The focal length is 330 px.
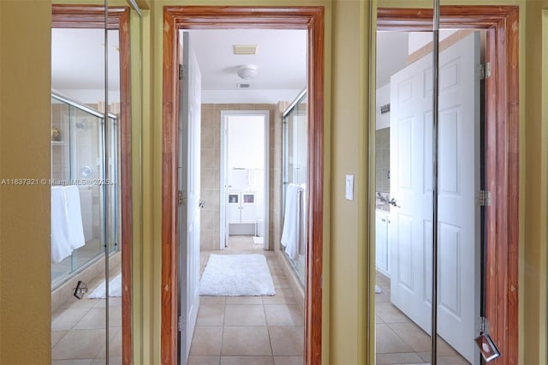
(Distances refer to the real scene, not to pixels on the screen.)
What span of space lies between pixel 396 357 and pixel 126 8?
6.30 feet

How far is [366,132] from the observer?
1.37m

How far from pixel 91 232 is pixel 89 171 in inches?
9.2

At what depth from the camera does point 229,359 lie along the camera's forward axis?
7.27ft

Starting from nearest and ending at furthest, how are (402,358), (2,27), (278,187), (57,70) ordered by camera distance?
(2,27) < (57,70) < (402,358) < (278,187)

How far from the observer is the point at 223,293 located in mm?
3395

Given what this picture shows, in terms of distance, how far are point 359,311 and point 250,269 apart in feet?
9.78

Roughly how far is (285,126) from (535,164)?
440 centimetres

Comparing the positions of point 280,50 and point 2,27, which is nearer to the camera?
point 2,27

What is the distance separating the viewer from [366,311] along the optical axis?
1369 mm

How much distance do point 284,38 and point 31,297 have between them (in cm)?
292

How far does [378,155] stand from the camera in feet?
4.13

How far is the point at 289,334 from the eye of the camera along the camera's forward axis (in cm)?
258

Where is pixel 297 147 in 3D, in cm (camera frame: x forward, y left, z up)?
(379, -27, 40)

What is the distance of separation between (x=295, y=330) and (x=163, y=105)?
6.56ft

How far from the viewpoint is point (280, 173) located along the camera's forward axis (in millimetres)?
5047

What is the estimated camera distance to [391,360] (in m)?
1.18

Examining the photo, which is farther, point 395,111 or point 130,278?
point 130,278

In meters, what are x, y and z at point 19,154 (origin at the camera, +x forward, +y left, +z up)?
(0.69, 0.54, 0.06)

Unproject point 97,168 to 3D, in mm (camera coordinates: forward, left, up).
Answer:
(1311, 709, 57)

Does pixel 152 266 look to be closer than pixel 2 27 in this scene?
No

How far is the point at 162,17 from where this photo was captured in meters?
1.75

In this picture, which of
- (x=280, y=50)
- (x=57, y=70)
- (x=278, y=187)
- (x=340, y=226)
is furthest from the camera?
(x=278, y=187)
